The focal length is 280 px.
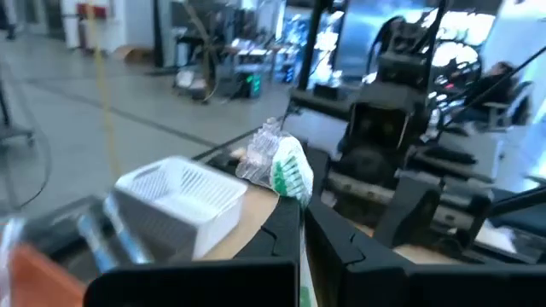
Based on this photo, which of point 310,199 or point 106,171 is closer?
point 310,199

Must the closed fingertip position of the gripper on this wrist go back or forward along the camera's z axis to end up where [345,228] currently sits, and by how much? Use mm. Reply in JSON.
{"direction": "back", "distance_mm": 34}

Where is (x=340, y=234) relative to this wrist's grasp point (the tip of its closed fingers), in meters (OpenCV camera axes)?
(0.007, 0.001, -0.038)

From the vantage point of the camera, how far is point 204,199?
0.58 meters

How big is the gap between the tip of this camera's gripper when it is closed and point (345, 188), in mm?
142

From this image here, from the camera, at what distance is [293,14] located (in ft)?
16.83

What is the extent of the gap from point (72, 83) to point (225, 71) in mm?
2405

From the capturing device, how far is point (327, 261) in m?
0.07

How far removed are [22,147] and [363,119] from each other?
3.07 m

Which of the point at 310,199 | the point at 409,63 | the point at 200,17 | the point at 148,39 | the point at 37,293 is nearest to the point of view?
the point at 310,199

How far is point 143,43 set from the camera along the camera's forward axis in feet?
19.57

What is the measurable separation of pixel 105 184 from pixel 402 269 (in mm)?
2396

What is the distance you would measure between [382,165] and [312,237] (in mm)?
171

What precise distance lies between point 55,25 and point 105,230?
23.223 feet

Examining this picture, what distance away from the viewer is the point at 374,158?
0.24 m

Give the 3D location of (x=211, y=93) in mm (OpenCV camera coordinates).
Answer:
(-1087, -1068, 4678)

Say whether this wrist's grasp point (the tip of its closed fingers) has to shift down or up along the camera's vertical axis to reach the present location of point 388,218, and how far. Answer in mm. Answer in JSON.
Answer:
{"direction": "down", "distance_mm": 25}

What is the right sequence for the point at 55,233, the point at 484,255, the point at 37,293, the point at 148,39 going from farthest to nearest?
the point at 148,39 > the point at 484,255 > the point at 55,233 > the point at 37,293

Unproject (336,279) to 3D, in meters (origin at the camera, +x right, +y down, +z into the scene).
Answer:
(0.015, 0.029, 0.065)

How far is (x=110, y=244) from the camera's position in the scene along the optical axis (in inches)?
16.28

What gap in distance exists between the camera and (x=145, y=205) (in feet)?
1.44

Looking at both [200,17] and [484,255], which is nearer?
[484,255]

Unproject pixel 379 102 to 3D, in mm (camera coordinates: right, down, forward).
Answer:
(88, -45, 233)

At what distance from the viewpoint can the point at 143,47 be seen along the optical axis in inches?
235.76

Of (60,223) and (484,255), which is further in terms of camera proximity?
(484,255)

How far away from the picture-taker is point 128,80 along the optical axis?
5.09m

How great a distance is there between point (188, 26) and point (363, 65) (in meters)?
4.08
